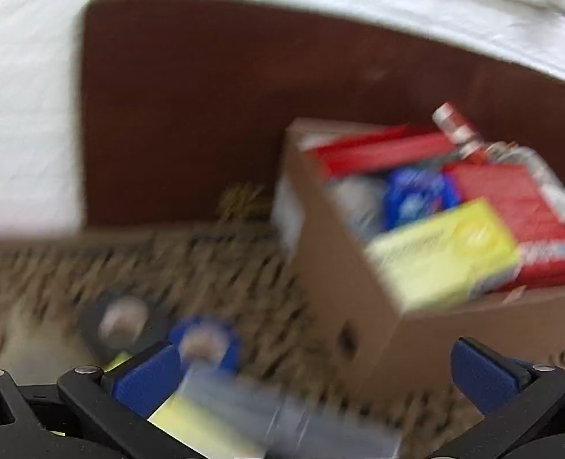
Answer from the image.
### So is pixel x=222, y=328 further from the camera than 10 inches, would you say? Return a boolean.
true

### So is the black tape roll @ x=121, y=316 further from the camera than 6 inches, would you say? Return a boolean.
true

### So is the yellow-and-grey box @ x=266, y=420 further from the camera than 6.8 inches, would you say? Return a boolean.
true

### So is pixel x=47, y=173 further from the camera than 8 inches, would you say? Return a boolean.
true

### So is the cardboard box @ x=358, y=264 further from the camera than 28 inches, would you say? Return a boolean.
false

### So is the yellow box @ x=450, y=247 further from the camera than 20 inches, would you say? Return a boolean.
false

